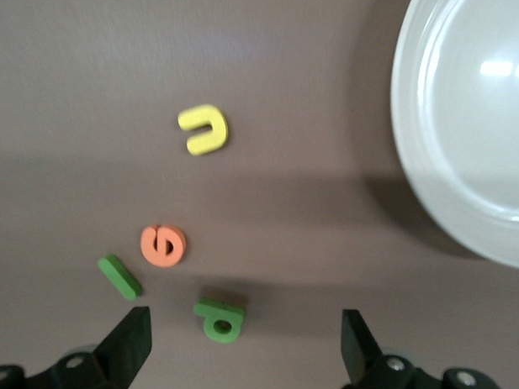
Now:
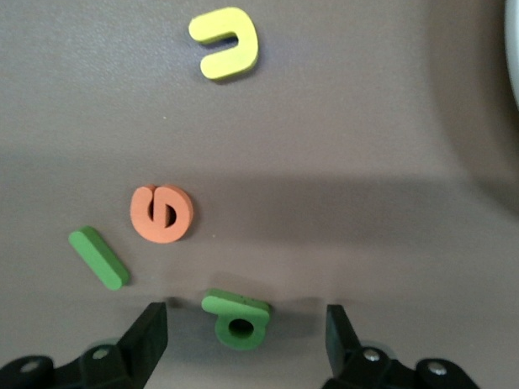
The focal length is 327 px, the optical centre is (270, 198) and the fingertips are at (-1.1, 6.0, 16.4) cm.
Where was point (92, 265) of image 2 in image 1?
[115, 282]
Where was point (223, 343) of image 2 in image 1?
[210, 337]
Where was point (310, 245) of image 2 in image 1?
[271, 265]
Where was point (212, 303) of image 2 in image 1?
[200, 309]
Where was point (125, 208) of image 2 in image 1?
[137, 241]
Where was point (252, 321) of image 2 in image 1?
[230, 321]
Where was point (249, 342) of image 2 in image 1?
[229, 336]
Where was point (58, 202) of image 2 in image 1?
[89, 237]
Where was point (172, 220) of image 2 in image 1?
[170, 250]
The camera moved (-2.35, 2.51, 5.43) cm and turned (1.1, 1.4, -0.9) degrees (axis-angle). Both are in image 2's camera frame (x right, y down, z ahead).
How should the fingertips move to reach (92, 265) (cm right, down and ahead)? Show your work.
Match in image 1: (115, 282)
Lens distortion: small
Corrected for the turn = (115, 282) rotated by (-1.1, -1.4, 0.9) degrees = (103, 287)
Disparity in y = 287 - 265 = 22 px
Pixels from centre = 287 - 198 = 89 px
Depth = (focal length * move down - pixels from centre * move ahead) / disparity = (327 * 2.51 - 89 * 5.43) / 22 = (820.77 - 483.27) / 22 = 337.5 / 22 = 15.3 cm
Right of the camera = (x - centre x) * depth / focal length = (92 - 270) * 15.3 / 327 = -8.3 cm
Down from the camera = (y - centre y) * depth / focal length = (265 - 198) * 15.3 / 327 = 3.1 cm
Offset = (right, down, depth) - fingertips = (-8.3, 3.1, 15.3) - (-1.1, 6.0, 16.4) = (-7.2, -2.9, -1.1) cm
Between the fingers? no
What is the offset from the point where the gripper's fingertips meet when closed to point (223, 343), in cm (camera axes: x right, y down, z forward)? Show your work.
Match in image 1: (210, 337)
Lens distortion: small
Corrected for the turn = (210, 337) rotated by (-1.1, -1.4, 0.9) degrees = (199, 344)
Disparity in x = 199 - 223 = -24 px
Pixels from centre = 199 - 270 = -71 px
Depth = (focal length * move right - pixels from centre * move ahead) / disparity = (327 * (-2.35) - (-71) * 5.43) / (-24) = (-768.45 - (-385.53)) / (-24) = -382.92 / (-24) = 16.0 cm
Right of the camera = (x - centre x) * depth / focal length = (223 - 270) * 16.0 / 327 = -2.3 cm
Down from the camera = (y - centre y) * depth / focal length = (343 - 198) * 16.0 / 327 = 7.1 cm
Offset = (right, down, depth) - fingertips = (-2.3, 7.1, 16.0) - (-1.1, 6.0, 16.4) = (-1.2, 1.1, -0.4) cm
Between the fingers? maybe
